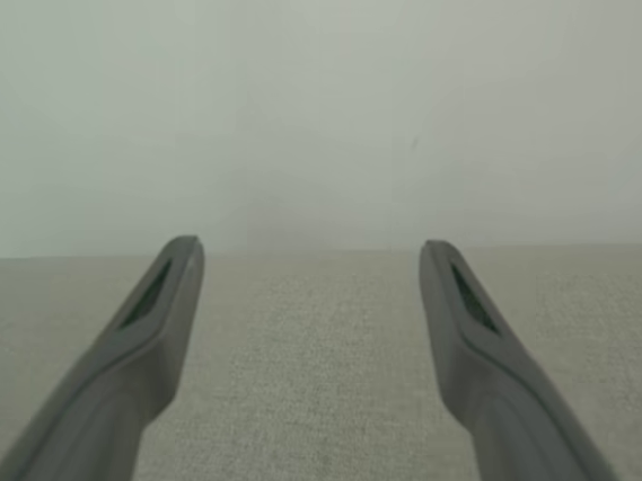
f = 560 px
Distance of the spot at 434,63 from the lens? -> 54.0 cm or so.
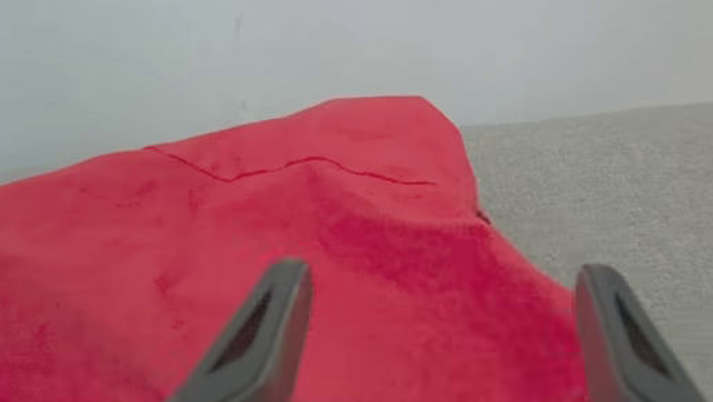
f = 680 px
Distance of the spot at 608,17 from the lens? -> 59.3 cm or so.
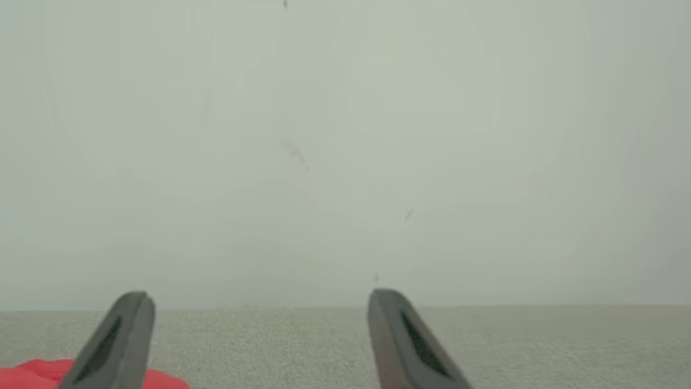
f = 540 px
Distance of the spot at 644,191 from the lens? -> 77.9 cm or so.
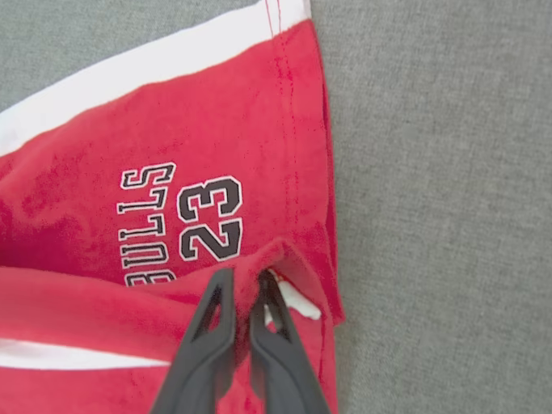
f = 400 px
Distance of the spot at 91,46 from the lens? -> 21.2 cm or so.
